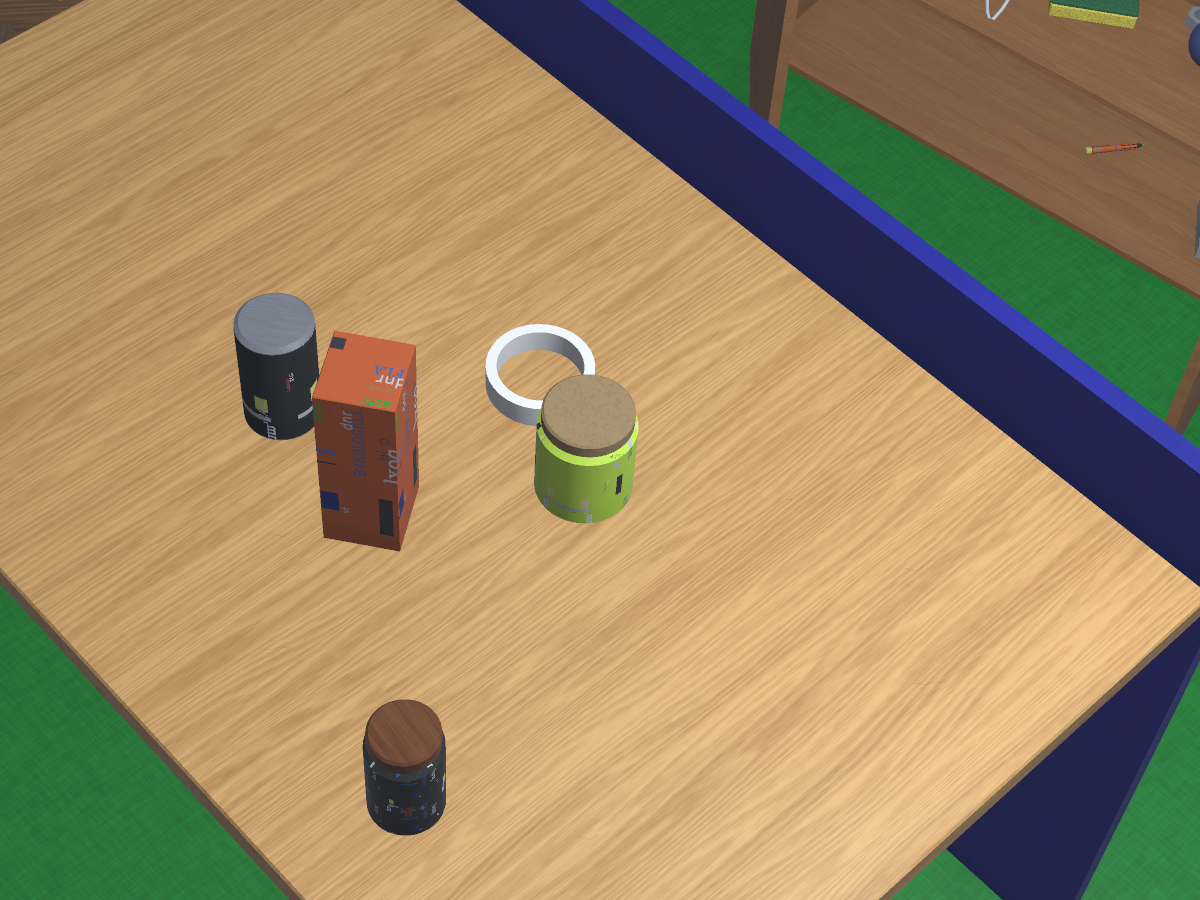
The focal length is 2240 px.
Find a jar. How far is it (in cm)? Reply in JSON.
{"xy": [585, 449], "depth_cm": 178.0}
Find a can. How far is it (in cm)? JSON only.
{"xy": [277, 364], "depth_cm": 181.3}
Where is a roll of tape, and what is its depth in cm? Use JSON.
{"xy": [525, 343], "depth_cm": 196.2}
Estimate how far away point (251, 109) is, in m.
2.13
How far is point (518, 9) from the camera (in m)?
2.16
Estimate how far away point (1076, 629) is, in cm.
182.3
